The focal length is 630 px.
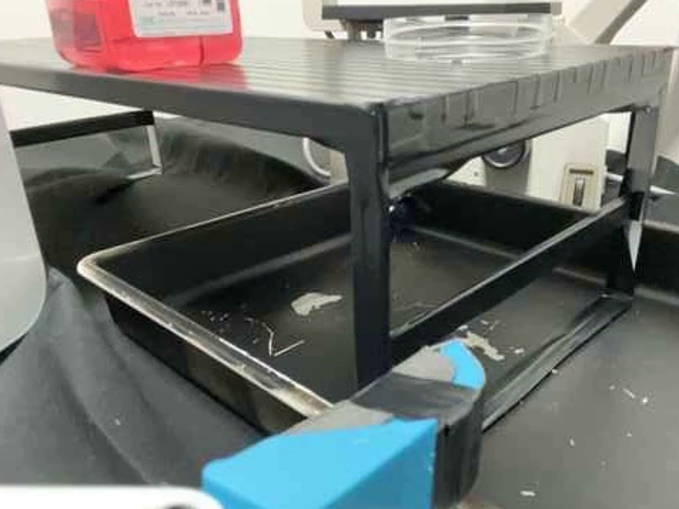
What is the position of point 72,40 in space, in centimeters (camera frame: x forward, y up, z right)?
(31.9, 10.1, -12.6)

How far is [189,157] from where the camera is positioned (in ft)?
2.47

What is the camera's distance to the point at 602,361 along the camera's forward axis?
333 mm

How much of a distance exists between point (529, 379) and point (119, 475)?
192mm

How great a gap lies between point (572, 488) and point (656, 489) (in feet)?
0.11

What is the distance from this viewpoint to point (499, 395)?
29.7 cm

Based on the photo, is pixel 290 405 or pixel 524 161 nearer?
pixel 290 405

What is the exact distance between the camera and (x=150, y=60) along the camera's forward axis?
1.004ft

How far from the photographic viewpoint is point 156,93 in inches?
10.39

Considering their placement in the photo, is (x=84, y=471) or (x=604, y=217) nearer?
(x=84, y=471)

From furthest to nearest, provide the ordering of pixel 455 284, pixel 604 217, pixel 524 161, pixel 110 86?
pixel 524 161
pixel 455 284
pixel 604 217
pixel 110 86

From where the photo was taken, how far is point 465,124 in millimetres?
211

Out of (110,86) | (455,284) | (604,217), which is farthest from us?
(455,284)

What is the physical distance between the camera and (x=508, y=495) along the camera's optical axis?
0.812 feet

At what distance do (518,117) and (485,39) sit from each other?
3.17 inches

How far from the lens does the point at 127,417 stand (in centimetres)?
27.5

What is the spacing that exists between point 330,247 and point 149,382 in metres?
0.20

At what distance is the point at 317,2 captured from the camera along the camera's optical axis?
59.6 centimetres

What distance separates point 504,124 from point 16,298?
282 mm

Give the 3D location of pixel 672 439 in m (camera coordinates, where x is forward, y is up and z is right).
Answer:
(0.273, -0.081, 0.146)

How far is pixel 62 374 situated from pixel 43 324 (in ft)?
0.20

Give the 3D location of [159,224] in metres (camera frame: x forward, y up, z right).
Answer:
(0.573, 0.026, -0.158)

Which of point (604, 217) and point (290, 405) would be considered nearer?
point (290, 405)
